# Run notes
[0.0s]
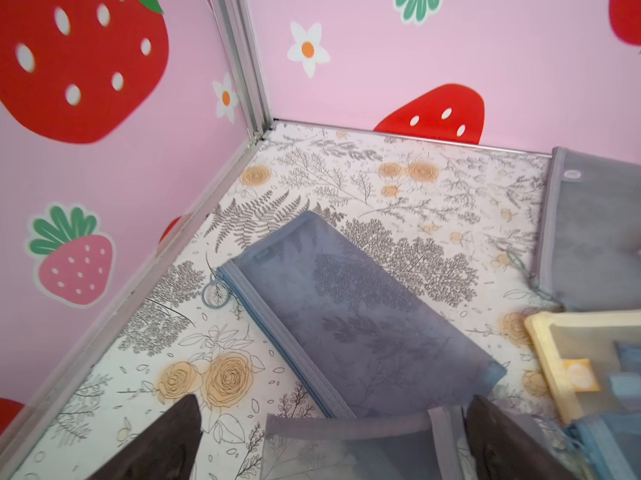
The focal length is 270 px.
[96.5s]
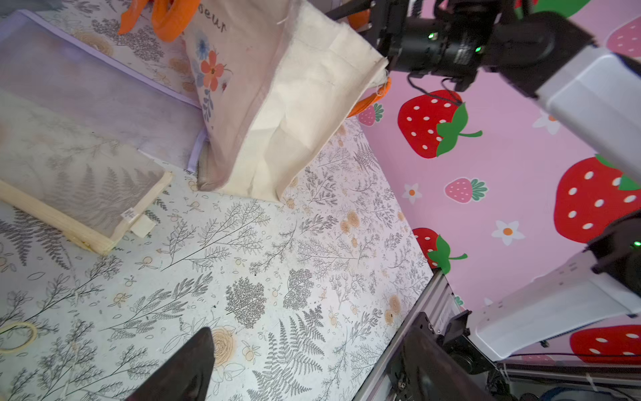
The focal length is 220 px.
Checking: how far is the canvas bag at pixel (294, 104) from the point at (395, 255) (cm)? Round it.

45

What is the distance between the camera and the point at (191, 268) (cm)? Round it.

28

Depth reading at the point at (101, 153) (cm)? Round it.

27

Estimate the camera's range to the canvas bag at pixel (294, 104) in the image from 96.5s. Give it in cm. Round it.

26

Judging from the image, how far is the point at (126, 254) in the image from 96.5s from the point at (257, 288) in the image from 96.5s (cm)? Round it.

16

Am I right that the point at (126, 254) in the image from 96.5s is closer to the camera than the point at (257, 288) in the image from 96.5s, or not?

Yes.

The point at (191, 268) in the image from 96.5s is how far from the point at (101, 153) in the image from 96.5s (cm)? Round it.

17

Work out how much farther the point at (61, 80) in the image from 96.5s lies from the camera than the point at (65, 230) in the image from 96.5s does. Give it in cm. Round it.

5

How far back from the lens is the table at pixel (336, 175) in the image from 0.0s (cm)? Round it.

35

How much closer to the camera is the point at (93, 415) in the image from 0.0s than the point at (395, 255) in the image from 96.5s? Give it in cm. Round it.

36

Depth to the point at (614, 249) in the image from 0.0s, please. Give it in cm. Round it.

23

